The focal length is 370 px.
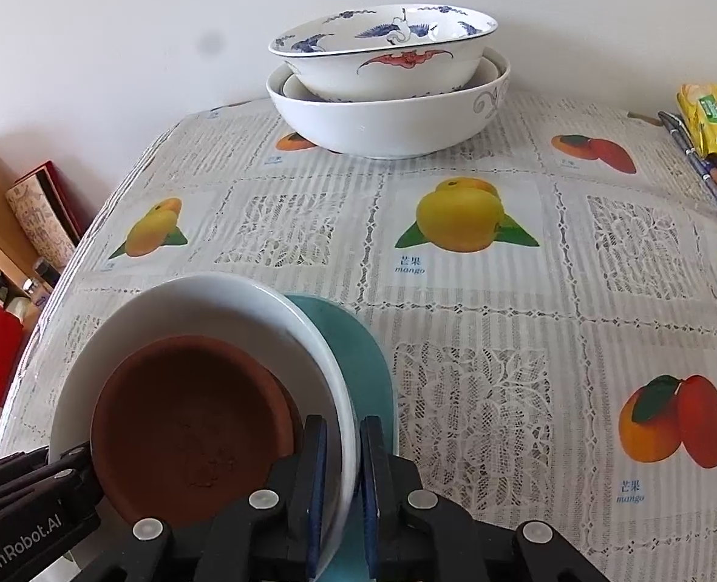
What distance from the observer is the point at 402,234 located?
0.752ft

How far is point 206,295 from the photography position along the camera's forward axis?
0.131 m

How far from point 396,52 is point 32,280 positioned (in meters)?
0.652

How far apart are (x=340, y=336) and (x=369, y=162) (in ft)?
0.615

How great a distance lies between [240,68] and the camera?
0.380 m

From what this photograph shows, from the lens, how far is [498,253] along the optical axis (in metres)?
0.213

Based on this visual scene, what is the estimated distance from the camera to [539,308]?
18.8cm

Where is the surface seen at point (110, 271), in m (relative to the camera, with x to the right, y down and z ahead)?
(-0.206, -0.022, 0.264)

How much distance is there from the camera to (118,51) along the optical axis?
34.8 centimetres

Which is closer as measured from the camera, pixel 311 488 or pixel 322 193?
pixel 311 488

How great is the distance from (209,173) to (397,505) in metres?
0.327

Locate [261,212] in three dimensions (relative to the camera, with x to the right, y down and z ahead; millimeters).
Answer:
(-70, -59, 267)

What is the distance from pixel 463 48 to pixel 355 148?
10.6 cm

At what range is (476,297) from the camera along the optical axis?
0.198 metres

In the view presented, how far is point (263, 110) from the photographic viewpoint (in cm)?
38.4

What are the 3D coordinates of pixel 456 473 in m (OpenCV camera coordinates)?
(0.044, 0.079, 0.146)

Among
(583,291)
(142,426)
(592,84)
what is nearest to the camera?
(142,426)

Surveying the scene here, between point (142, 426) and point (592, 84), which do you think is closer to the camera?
point (142, 426)

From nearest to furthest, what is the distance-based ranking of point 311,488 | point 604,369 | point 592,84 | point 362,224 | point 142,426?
1. point 311,488
2. point 142,426
3. point 604,369
4. point 362,224
5. point 592,84

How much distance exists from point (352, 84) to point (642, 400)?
10.08 inches

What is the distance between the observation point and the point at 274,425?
0.111m

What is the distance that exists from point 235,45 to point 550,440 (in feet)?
1.564
